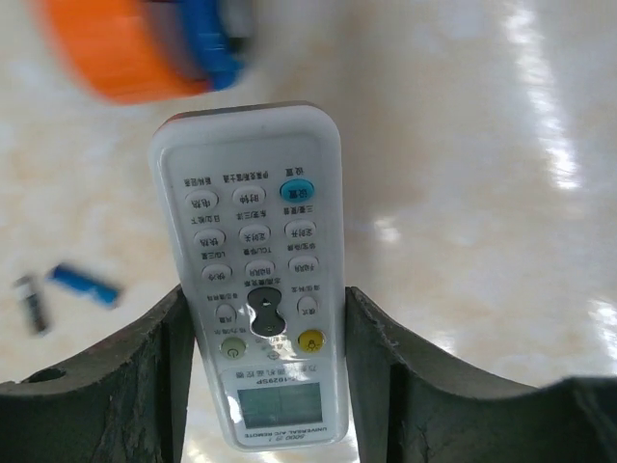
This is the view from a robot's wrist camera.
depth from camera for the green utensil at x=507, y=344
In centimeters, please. no green utensil visible
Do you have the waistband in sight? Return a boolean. false
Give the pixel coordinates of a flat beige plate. not in this picture
Where along the depth axis is the white remote control at x=260, y=270, counting from the camera? In centimeters, please. 11.9
